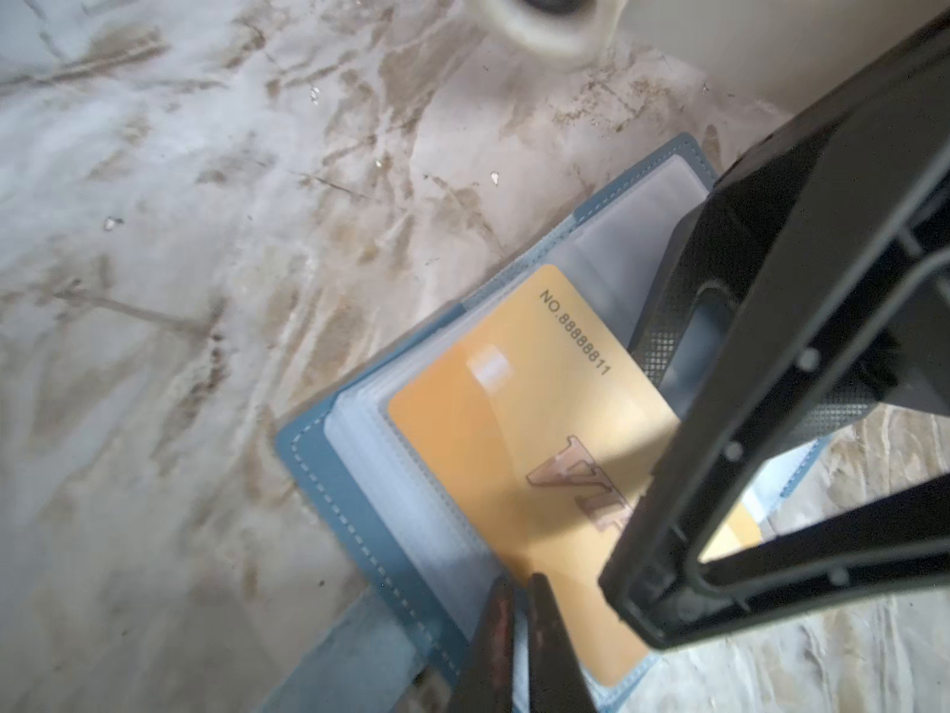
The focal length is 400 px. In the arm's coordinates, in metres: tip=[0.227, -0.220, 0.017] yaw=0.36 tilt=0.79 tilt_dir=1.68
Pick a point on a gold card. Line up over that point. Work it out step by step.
Gold card: at (536, 419)
Spot straight below the gripper: (505, 597)
Error right in the picture ≈ 0.003 m
Error up in the picture ≈ 0.039 m
Picture right, in the arm's axes = (cos(yaw), sin(yaw)) = (cos(0.36), sin(0.36)) = (0.936, 0.352)
Picture up, in the arm's axes = (-sin(yaw), cos(yaw)) = (-0.352, 0.936)
Move = error right · picture right + error up · picture up = 0.003 · (0.936, 0.352) + 0.039 · (-0.352, 0.936) = (-0.011, 0.038) m
Target = tip + move = (0.227, -0.220) + (-0.011, 0.038) = (0.216, -0.182) m
Length of the move = √((-0.011)² + 0.038²) = 0.040 m
Lined up to begin with (within 0.02 m)? 0.040 ≥ 0.02, so no
